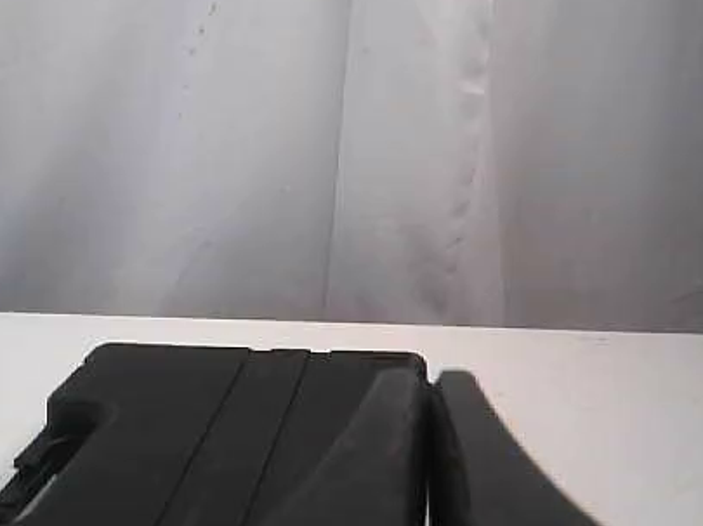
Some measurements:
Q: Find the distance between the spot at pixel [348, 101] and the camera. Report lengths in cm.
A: 79.6 cm
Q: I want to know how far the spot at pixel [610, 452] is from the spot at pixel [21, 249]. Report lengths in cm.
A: 62.3 cm
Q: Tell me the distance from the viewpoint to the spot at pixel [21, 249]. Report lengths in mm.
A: 891 mm
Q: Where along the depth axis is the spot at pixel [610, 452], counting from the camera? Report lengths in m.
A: 0.533 m
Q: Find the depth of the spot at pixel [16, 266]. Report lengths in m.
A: 0.898 m
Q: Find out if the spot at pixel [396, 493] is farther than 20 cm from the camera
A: nope
